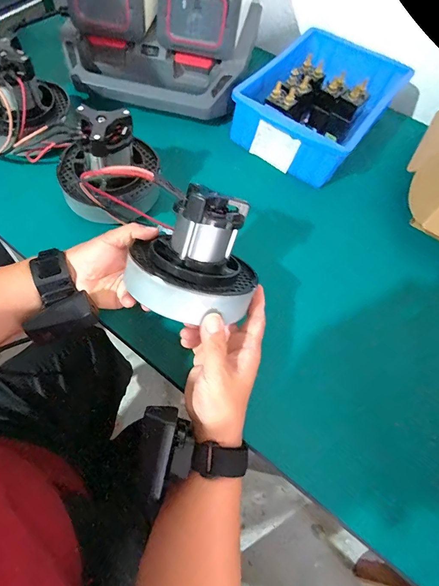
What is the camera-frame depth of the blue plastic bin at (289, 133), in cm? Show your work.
Edge pixels: (355, 44), (262, 158)
Real size parallel to the image plane ≈ 22.3 cm
Size in the image = sqrt((355 - 262)^2 + (158 - 44)^2) = 147 px
Focal length ≈ 320 px
Depth = focal length * real size / size in the image = 320 * 22.3 / 147 = 48.5 cm
